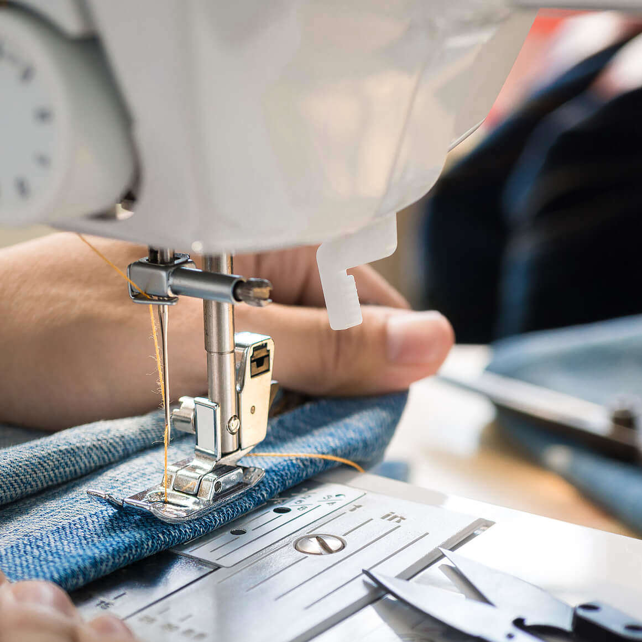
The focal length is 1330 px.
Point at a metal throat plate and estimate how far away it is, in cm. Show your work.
Position in the image: (271, 575)
Edges: (88, 614), (471, 516)
Span in pixels = sqrt((471 - 88)^2 + (614 - 516)^2) = 395 px
True span: about 7.0 cm
Depth = focal length * true span / span in pixels = 1330 * 7.0 / 395 = 23.6 cm
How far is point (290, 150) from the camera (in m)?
0.205
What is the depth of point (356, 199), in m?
0.218
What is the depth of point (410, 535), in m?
0.251
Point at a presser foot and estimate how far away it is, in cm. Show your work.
Position in the image: (187, 502)
Edges: (87, 492), (262, 476)
Span in pixels = sqrt((262 - 87)^2 + (492 - 476)^2) = 176 px
True span: about 3.3 cm
Depth = focal length * true span / span in pixels = 1330 * 3.3 / 176 = 24.9 cm
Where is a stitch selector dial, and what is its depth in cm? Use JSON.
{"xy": [26, 121], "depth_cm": 19.4}
